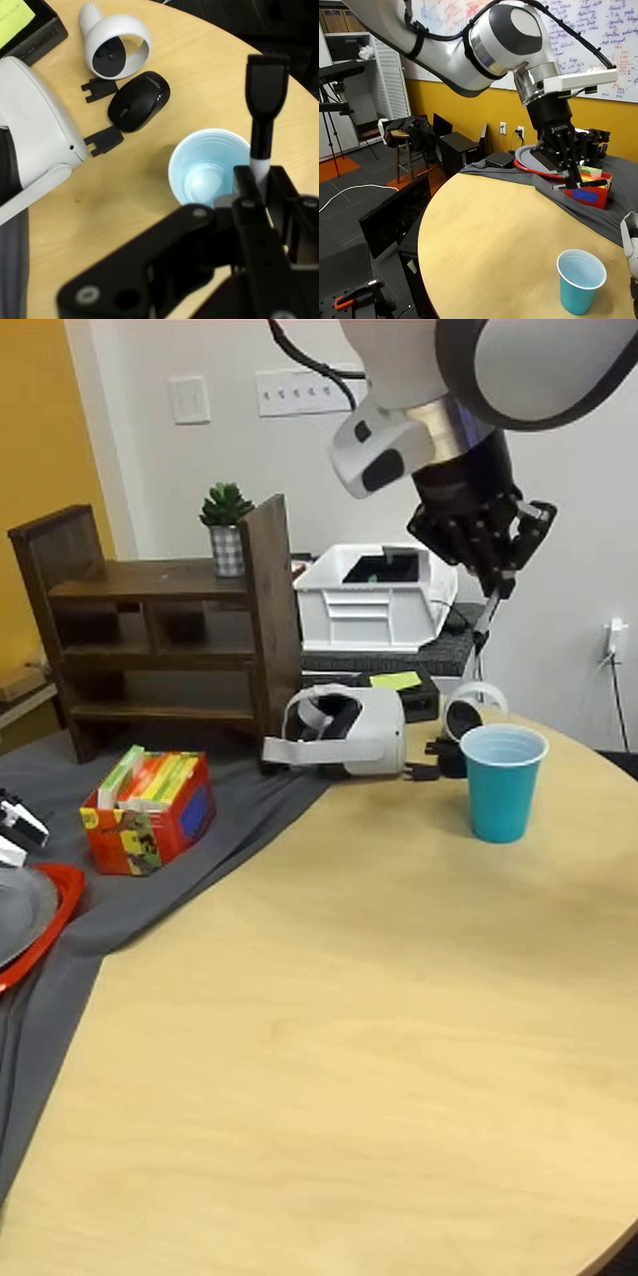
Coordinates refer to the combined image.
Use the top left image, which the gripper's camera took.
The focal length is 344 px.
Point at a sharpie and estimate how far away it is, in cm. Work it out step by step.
Pixel: (263, 131)
Edges: (260, 184), (268, 55)
Size in the image = √((268 − 260)² + (184 − 55)²) = 129 px
Physical size ≈ 6.1 cm
Distance = focal length × physical size / size in the image = 344 × 6.1 / 129 = 16.3 cm
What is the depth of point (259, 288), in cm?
7.7
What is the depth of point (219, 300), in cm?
8.5
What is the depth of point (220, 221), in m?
0.12
